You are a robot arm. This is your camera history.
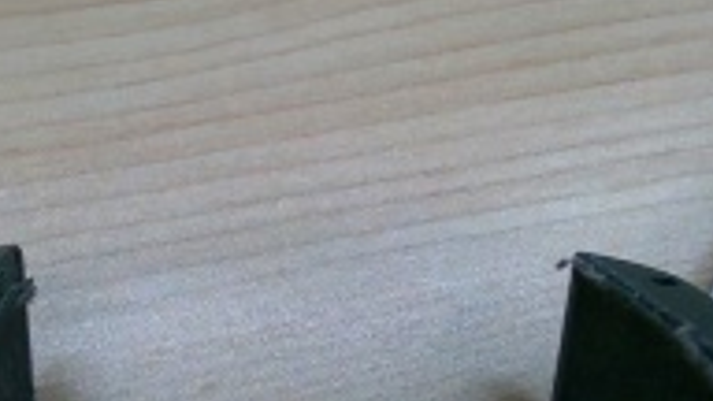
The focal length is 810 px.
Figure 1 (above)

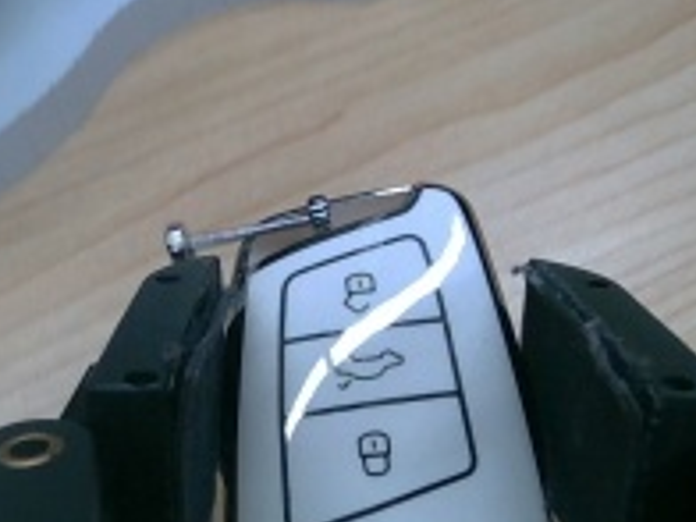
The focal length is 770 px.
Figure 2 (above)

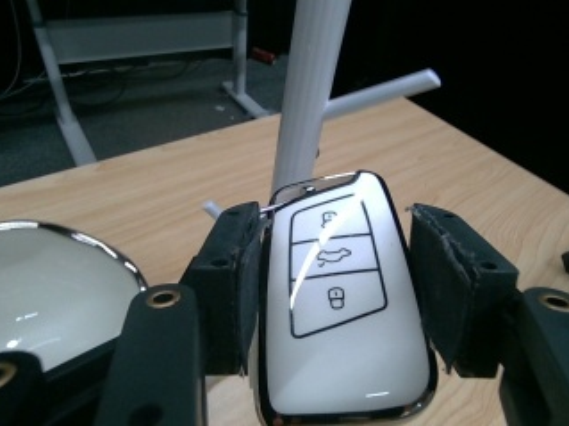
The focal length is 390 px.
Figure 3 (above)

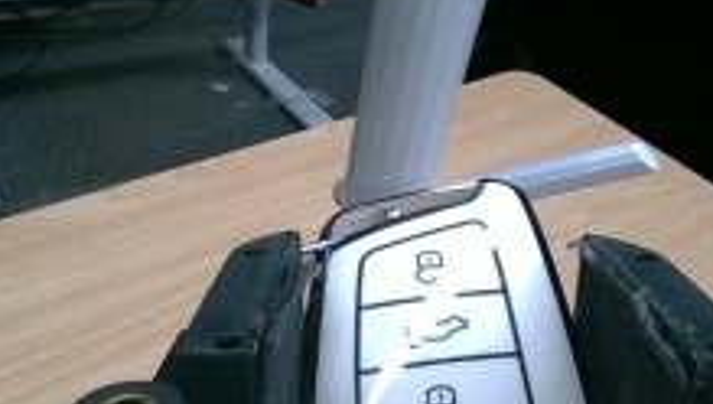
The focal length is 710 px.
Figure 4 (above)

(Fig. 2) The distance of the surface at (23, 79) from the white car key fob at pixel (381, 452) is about 13.5 cm.
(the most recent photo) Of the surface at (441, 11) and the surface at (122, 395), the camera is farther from the surface at (441, 11).
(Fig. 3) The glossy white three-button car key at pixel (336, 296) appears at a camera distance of 9.0 cm.
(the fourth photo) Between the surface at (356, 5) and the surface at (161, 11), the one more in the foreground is the surface at (161, 11).
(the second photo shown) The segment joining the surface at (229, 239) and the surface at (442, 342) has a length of 8.0 cm.
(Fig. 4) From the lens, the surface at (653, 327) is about 7.9 cm away.
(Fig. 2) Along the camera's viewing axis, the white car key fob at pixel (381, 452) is 9.0 cm out.
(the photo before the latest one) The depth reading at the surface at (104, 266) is 23.3 cm.
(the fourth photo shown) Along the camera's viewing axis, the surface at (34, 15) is 204.4 cm out.
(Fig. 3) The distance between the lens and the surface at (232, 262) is 7.5 cm.
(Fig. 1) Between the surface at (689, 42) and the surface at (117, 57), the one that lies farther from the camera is the surface at (689, 42).
